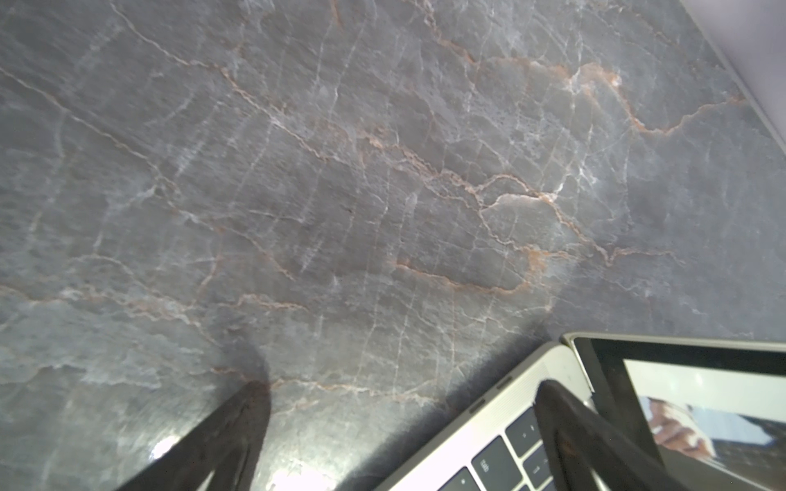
[INFO] TCP move to the laptop at (692, 396) (L/R, U/D, F/B): 101 mm to the right, 1 mm up and 1 mm back
